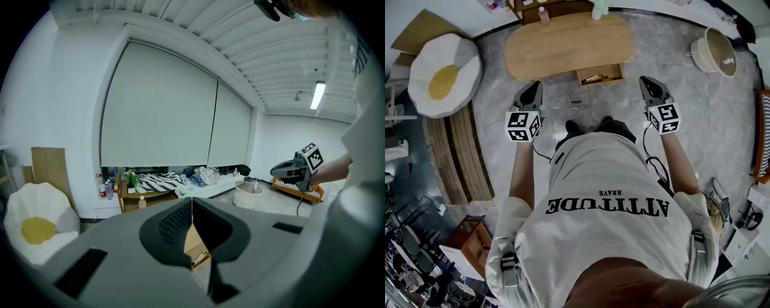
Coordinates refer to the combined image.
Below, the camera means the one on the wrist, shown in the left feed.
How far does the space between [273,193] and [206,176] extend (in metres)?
2.536

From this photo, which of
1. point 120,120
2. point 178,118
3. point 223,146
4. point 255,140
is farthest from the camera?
point 255,140

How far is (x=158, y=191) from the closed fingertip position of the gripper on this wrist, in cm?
82.4

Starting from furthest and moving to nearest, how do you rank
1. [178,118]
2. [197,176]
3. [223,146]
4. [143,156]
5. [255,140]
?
1. [255,140]
2. [223,146]
3. [197,176]
4. [178,118]
5. [143,156]

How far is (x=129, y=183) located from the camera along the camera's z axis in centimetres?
71.0

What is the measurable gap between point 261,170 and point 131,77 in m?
4.657

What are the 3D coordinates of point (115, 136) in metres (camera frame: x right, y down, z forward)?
(-0.925, -0.209, 0.906)

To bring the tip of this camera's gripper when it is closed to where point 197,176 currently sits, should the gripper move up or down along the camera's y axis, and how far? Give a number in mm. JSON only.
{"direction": "down", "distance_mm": 391}

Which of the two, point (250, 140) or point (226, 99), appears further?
point (250, 140)

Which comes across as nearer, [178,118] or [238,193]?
[178,118]

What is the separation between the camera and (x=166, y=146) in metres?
1.302

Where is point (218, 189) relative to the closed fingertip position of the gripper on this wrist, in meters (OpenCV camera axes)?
(0.587, 0.767, 1.822)

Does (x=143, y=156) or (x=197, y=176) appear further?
(x=197, y=176)

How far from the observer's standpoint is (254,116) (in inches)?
102.42

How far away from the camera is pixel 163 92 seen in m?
1.114

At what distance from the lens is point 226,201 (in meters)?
1.862

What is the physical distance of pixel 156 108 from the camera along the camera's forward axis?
111.5 cm

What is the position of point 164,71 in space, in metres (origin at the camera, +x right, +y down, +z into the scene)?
(-0.394, -1.190, 1.035)

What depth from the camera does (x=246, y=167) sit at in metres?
2.627

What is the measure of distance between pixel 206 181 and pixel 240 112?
6.954 feet

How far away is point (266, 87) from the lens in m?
1.763

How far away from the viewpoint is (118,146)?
0.943m

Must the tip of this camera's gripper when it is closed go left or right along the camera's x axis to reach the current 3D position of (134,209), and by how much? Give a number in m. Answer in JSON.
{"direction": "left", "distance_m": 0.600}

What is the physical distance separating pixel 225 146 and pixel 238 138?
2.082 ft

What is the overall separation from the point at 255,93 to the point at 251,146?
1.662 metres

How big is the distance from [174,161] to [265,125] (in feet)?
12.892

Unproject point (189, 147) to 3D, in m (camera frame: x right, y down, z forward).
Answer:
(-0.052, -0.098, 1.532)
